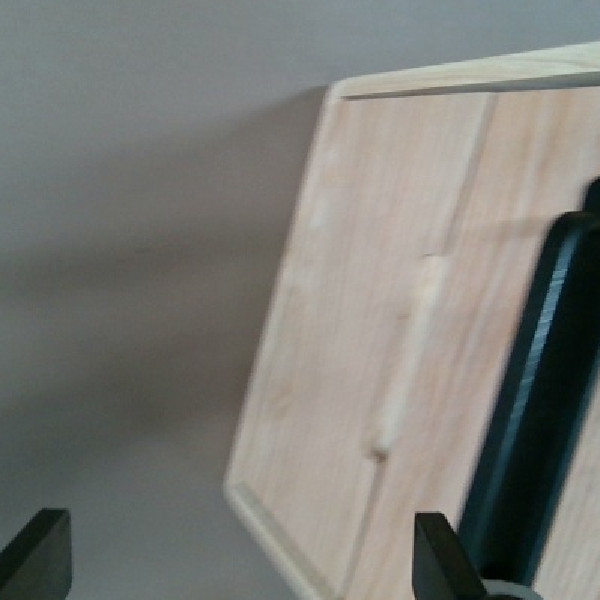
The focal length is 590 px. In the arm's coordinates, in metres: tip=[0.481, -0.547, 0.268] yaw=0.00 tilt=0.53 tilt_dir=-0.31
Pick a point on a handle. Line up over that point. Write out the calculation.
Handle: pixel (549, 373)
Where the gripper would land: (63, 274)
Offset right in the picture ~ 0.087 m
Offset up in the picture ~ 0.028 m (measured in the arm's xy plane; from this camera angle, the point appears below the landing spot)
Picture right, in the arm's axes = (cos(yaw), sin(yaw)) = (cos(0.00), sin(0.00)) = (1.000, 0.000)
Picture up, in the arm's axes = (-sin(yaw), cos(yaw)) = (0.000, 1.000)
Move = offset right * picture right + offset up * picture up = 0.087 * (1.000, 0.000) + 0.028 * (0.000, 1.000) = (0.087, 0.028) m
Target = tip + move = (0.481, -0.547) + (0.087, 0.028) = (0.568, -0.519) m
Distance to move = sqrt(0.087**2 + 0.028**2) = 0.091 m
Lined up before moving (within 0.02 m)? 0.091 >= 0.02, so no
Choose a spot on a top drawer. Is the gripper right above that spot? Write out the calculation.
Top drawer: pixel (397, 385)
Where the gripper would land: (63, 274)
Offset right in the picture ~ 0.144 m
Offset up in the picture ~ -0.046 m
Picture right, in the arm's axes = (cos(yaw), sin(yaw)) = (cos(0.00), sin(0.00)) = (1.000, 0.000)
Picture up, in the arm's axes = (-sin(yaw), cos(yaw)) = (0.000, 1.000)
Move = offset right * picture right + offset up * picture up = 0.144 * (1.000, 0.000) + (-0.046) * (0.000, 1.000) = (0.144, -0.046) m
Target = tip + move = (0.481, -0.547) + (0.144, -0.046) = (0.625, -0.593) m
Distance to move = sqrt(0.144**2 + (-0.046)**2) = 0.151 m
Lined up (within 0.02 m)? 0.151 >= 0.02, so no
